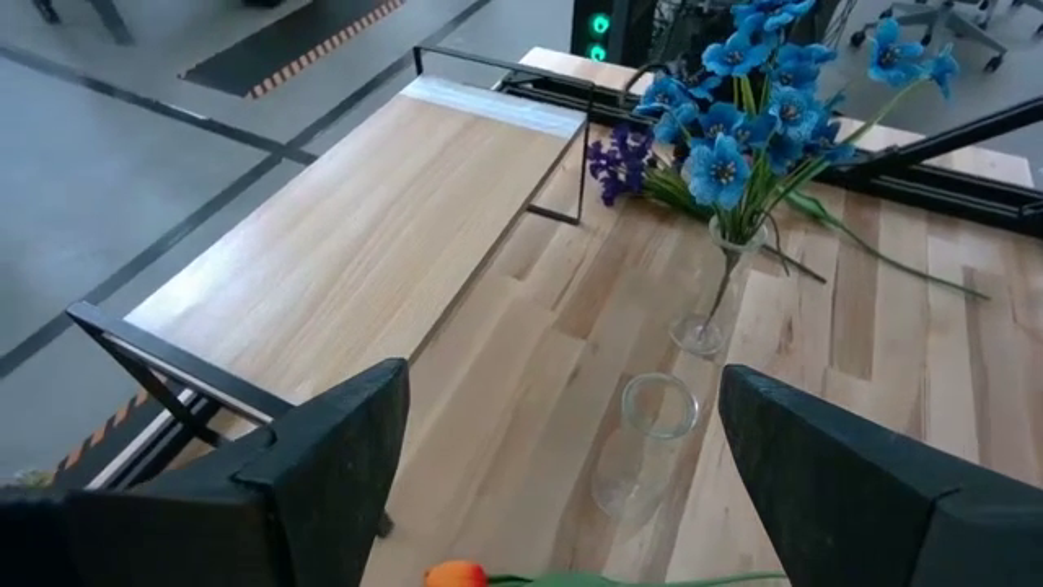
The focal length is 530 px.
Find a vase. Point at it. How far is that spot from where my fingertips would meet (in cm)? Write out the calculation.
Where the fingertips would meet: at (573, 390), depth ≈ 11.0 cm
Vase: at (657, 406), depth ≈ 33.7 cm
Ahead = object depth − fingertip depth = 33.7 − 11.0 = 22.7 cm
Right of the fingertips ≈ 7.5 cm
Down from the fingertips ≈ 5.0 cm
Distance = √(ahead² + right² + down²) = √(22.7² + 7.5² + 5.0²) = 24.4 cm
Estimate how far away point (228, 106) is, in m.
2.376
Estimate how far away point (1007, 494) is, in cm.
6.0
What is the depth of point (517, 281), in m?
0.583
